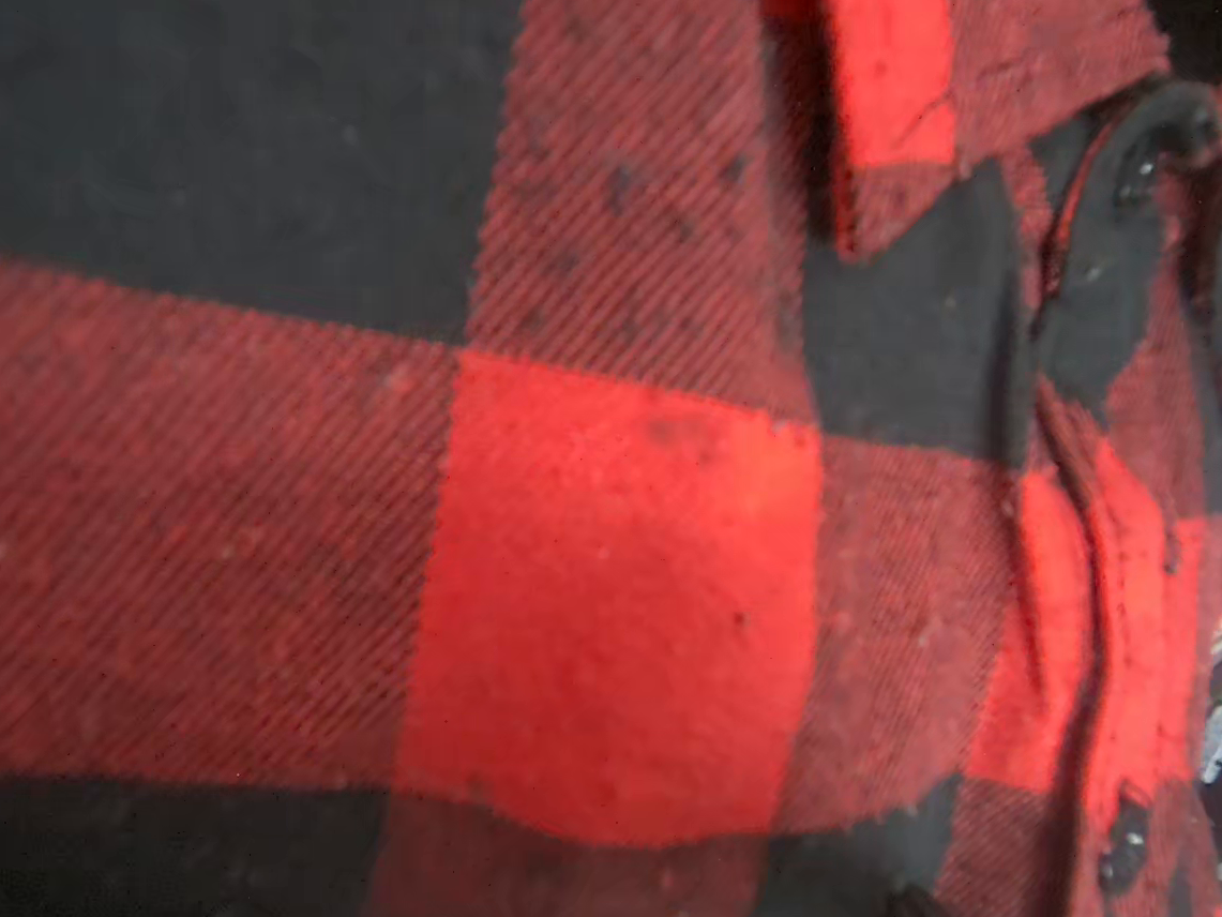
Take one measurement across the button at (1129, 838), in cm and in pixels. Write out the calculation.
Actual size ≈ 1.3 cm
Endpoints: (1112, 893), (1140, 806)
Size in pixels = √((1140 − 1112)² + (893 − 806)²) = 91 px
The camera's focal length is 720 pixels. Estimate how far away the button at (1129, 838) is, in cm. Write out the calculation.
Distance from the camera = focal length × actual size / size in pixels = 720 × 1.3 / 91 = 10.3 cm
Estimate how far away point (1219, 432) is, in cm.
11.2
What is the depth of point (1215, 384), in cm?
10.9
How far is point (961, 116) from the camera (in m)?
0.071
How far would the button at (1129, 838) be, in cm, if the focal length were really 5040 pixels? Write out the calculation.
Distance from the camera = focal length × actual size / size in pixels = 5040 × 1.3 / 91 = 72.0 cm
